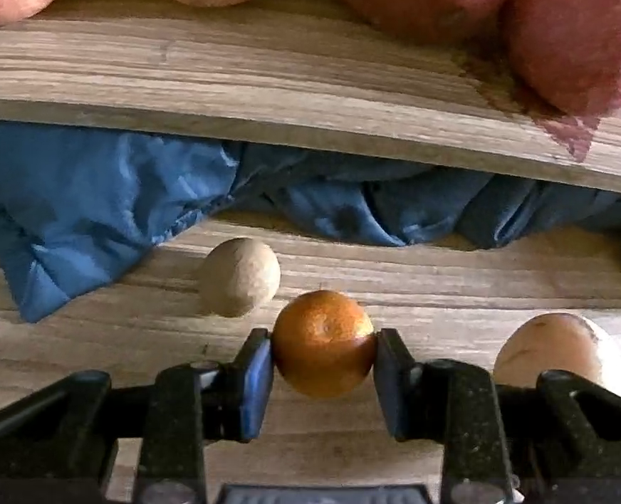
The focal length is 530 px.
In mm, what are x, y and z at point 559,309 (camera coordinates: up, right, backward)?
(-28, 114, -223)

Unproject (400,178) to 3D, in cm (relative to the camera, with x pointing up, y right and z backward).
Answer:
(2.8, 3.4, -19.7)

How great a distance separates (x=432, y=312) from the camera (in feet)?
0.690

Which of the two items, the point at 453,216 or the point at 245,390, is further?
the point at 453,216

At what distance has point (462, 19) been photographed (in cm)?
15.5

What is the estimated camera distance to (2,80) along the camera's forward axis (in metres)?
0.139

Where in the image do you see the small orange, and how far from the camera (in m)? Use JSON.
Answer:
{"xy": [324, 342], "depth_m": 0.136}

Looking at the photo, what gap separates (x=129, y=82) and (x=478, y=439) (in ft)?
0.442

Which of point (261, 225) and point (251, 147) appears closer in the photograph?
point (251, 147)

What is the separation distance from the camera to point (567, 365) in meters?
0.157

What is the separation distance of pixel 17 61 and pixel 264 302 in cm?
11.8

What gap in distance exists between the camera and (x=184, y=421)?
0.264ft

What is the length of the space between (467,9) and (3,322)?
0.197 metres

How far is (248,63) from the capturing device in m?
0.158

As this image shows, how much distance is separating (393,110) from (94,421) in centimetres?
12.7

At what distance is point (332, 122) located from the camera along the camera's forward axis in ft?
0.514

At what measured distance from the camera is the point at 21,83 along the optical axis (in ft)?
0.459

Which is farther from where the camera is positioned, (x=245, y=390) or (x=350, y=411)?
(x=350, y=411)
